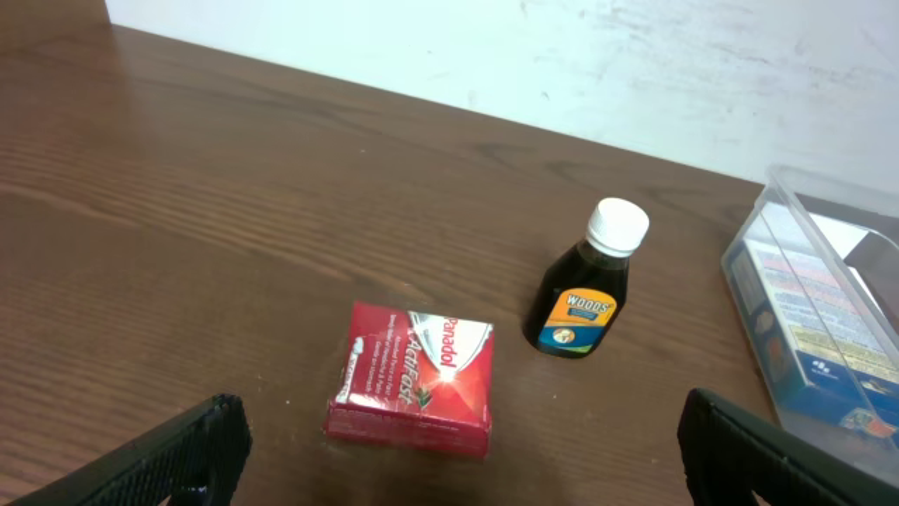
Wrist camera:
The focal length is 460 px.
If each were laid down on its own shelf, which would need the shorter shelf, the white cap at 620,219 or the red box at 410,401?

The white cap.

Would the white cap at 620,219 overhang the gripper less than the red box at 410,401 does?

Yes.

